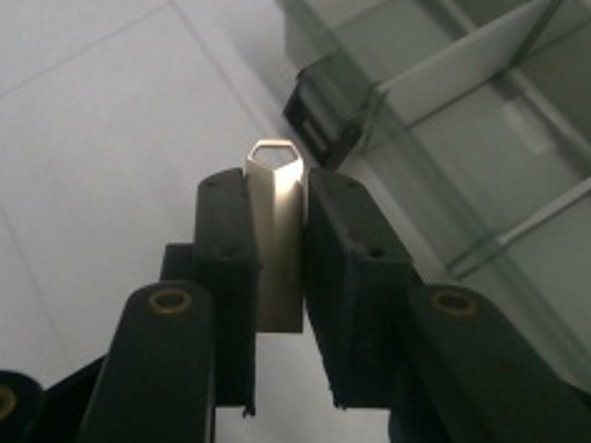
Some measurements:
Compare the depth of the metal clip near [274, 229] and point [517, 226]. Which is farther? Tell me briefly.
point [517, 226]

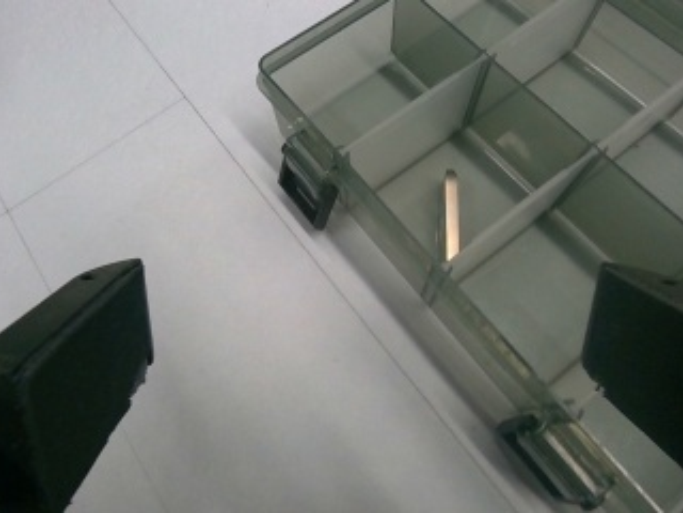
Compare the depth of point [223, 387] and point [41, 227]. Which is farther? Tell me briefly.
point [41, 227]

